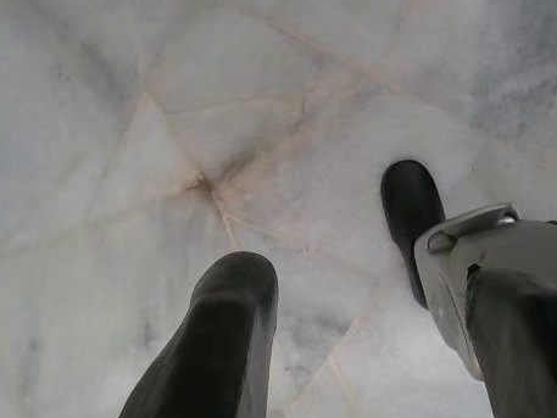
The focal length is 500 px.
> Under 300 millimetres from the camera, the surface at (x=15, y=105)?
No
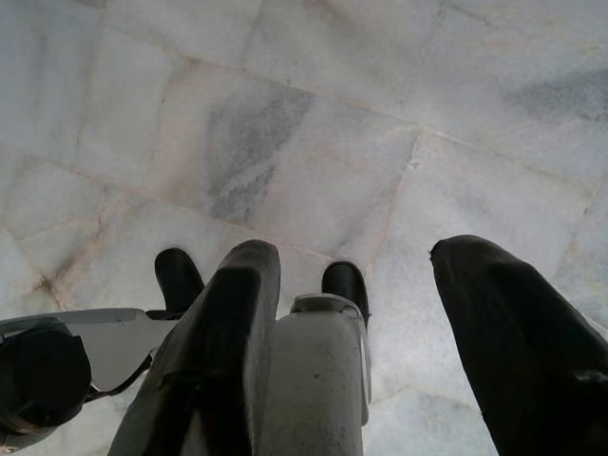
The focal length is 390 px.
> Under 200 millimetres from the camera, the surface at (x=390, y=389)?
No
